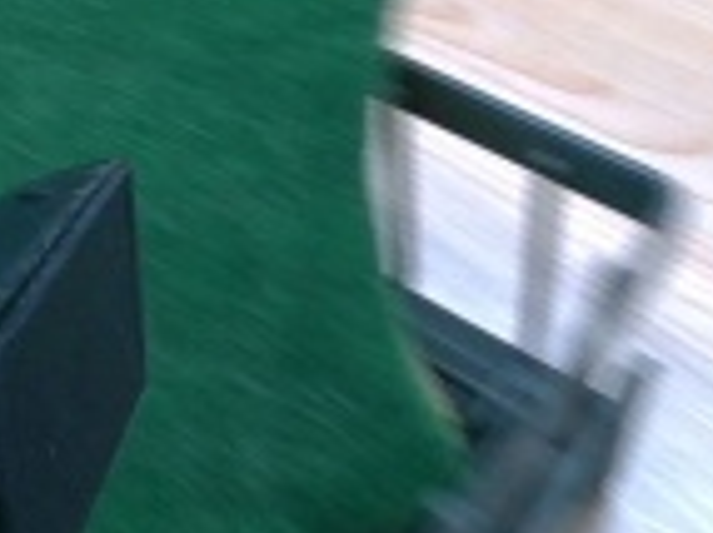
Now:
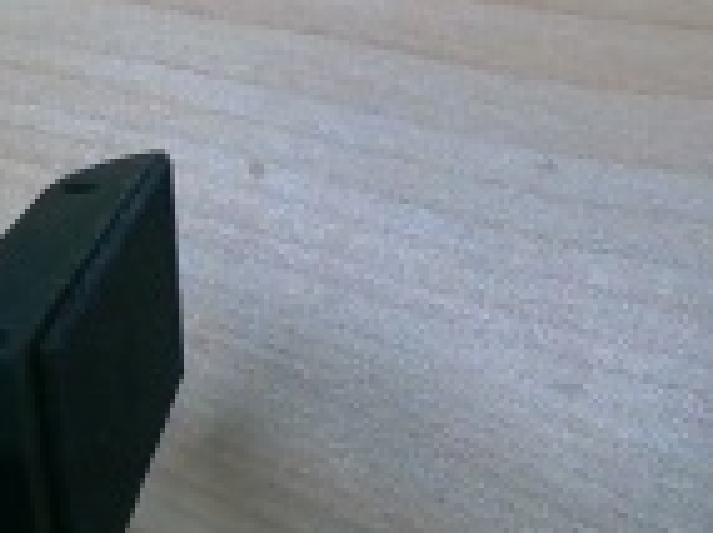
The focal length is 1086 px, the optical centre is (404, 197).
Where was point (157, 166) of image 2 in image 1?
on the gripper
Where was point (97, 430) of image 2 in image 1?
on the gripper
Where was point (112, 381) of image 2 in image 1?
on the gripper
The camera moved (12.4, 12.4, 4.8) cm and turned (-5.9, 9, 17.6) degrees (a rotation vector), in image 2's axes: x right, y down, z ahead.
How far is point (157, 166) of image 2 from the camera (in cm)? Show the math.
Match in image 1: it moves with the camera, so can't triangulate
Depth by eye: about 9.5 cm
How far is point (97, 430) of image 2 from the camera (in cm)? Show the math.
Match in image 1: it moves with the camera, so can't triangulate
Depth by eye: about 7.6 cm
